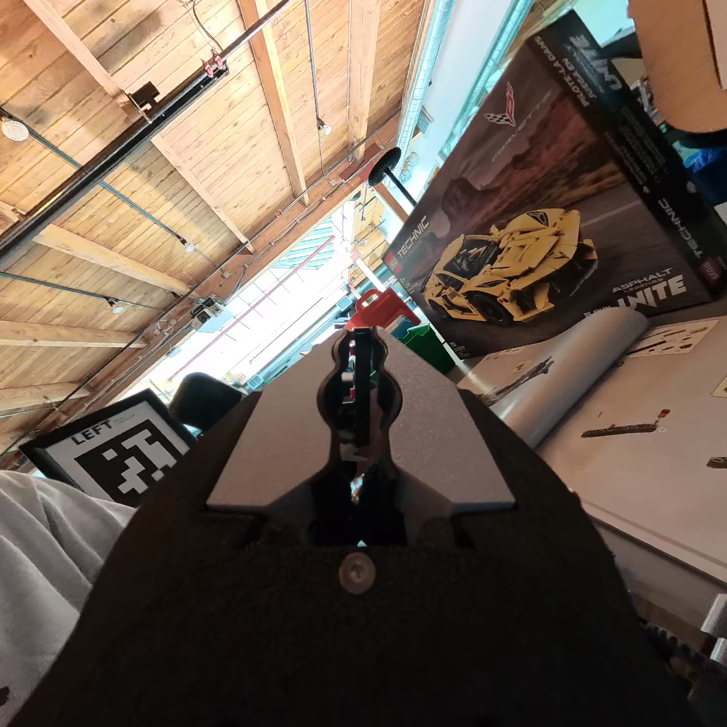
depth of the set box at pixel (551, 220)
Reply in plain English.
Answer: In this image, the depth of the set box at pixel (551, 220) is roughly 30.8 cm.
Give the range difference of point (55, 230) relative to point (103, 409). Reply in plain English.
Answer: The distance from the camera to point (55, 230) minus the distance to point (103, 409) comes out to 201.6 cm.
Between the warm wooden ceiling at pixel (138, 177) and the box art at pixel (511, 267), what's closest to the camera? Reply in plain English.
Answer: Of the warm wooden ceiling at pixel (138, 177) and the box art at pixel (511, 267), the one in front from the camera's view is the box art.
Compute the norm of the vector from point (503, 17) to the warm wooden ceiling at pixel (138, 177). Reply in plain English.
Answer: The distance separating point (503, 17) and the warm wooden ceiling at pixel (138, 177) is roughly 425.7 cm.
Find the distance between point (99, 540) and the camera. Reply in plain English.
Answer: The distance from the camera to point (99, 540) is 36.9 cm.
What depth does the camera see point (503, 17) at? Reply in plain English.
Answer: By my estimate, point (503, 17) is 335.7 cm from the camera.
Quick one: depth of point (652, 618)? Reply in plain English.
Answer: The camera sees point (652, 618) at a depth of 11.5 cm.
